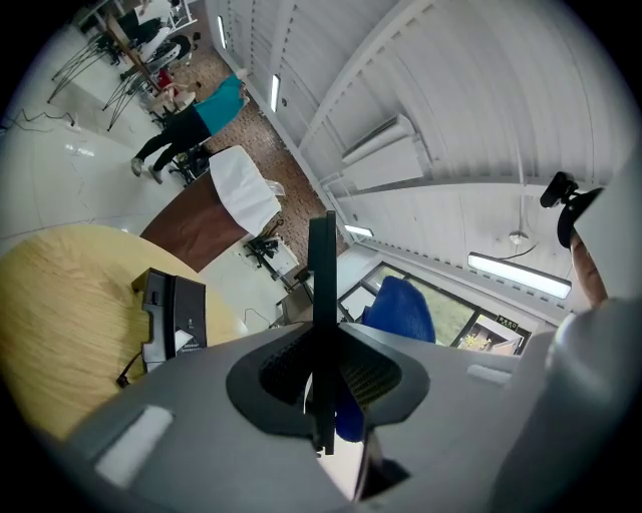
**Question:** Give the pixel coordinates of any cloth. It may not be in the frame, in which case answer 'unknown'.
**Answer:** <401, 311>

